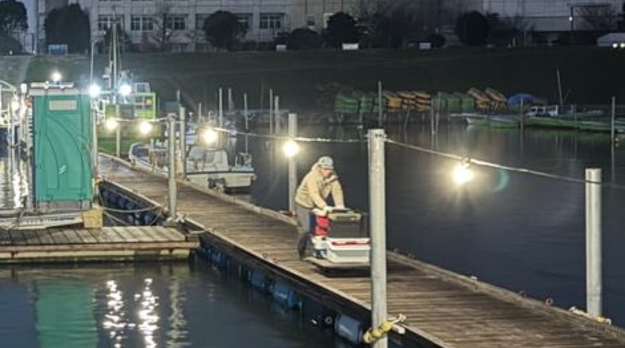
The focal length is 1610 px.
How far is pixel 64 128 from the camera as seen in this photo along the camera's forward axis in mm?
34031

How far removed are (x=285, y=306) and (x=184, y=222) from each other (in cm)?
818

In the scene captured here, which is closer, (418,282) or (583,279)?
(418,282)

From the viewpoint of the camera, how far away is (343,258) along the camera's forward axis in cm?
2404

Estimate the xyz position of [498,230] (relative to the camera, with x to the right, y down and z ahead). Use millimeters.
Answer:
(4874, 1486, 42415)

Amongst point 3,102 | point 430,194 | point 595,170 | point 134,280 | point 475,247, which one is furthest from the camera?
point 3,102

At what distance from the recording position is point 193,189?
43201 mm

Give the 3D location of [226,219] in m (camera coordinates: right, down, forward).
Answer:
(-1.85, 0.99, 34.65)

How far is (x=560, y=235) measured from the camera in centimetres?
4100

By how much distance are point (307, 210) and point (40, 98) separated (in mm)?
10702

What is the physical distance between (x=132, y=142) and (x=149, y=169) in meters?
13.1

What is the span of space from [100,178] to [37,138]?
1361 centimetres

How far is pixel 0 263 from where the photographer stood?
31046 mm

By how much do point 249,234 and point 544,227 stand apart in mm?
13537

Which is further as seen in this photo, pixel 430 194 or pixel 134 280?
pixel 430 194

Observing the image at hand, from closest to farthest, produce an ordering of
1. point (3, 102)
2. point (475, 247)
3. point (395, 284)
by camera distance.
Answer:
1. point (395, 284)
2. point (475, 247)
3. point (3, 102)

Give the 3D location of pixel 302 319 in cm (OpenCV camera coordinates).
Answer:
(-16, 231, 2549)

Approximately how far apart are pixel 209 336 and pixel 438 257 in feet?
42.9

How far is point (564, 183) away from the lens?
59140 millimetres

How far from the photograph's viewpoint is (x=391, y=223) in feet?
146

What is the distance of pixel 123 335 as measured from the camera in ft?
80.9

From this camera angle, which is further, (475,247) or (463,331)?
(475,247)

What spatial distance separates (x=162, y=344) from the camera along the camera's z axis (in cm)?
2378
